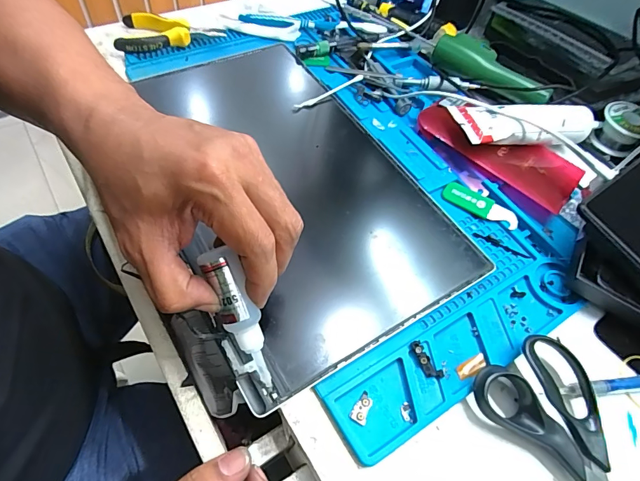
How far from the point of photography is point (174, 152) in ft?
0.651

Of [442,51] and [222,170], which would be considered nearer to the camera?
[222,170]

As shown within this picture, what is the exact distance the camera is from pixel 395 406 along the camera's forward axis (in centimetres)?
26.5

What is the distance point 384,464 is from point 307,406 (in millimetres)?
60

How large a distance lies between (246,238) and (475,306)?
0.201 metres

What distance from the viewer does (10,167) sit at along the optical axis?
131.3 cm

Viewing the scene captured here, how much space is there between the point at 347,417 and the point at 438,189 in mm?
227

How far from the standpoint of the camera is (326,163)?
944mm

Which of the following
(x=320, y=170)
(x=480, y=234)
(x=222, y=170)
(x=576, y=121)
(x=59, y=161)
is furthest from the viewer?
(x=59, y=161)

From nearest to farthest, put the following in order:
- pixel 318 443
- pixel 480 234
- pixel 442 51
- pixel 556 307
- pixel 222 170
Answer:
pixel 222 170 < pixel 318 443 < pixel 556 307 < pixel 480 234 < pixel 442 51

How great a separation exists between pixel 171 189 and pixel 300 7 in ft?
1.539

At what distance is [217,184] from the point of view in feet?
0.636

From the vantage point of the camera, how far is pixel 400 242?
0.997 meters

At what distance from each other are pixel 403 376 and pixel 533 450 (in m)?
0.095

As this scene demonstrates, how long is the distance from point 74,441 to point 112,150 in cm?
29.1

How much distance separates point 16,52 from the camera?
250 millimetres

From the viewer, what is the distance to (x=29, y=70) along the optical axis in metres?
0.246

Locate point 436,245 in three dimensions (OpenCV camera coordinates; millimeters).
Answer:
(277, 13, 945)

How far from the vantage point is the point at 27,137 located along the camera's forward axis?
135.2 cm

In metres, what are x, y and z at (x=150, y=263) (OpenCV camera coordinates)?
(-0.093, 0.013, 0.211)

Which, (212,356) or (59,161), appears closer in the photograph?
(212,356)

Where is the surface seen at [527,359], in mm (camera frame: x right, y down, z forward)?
(153, 89, 291)

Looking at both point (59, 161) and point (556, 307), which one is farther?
point (59, 161)
